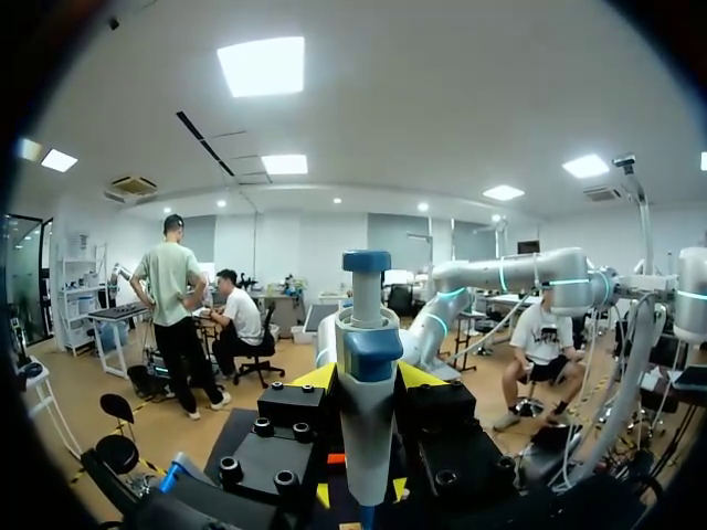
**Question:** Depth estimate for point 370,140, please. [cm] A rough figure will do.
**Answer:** 230 centimetres

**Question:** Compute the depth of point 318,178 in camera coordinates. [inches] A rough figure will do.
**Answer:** 136 inches

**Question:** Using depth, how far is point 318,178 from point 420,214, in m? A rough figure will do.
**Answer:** 3.11 metres

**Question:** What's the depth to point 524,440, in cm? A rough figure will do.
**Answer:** 112 centimetres

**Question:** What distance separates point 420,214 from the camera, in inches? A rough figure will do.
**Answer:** 224 inches

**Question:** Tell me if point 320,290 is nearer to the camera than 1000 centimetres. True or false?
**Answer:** true

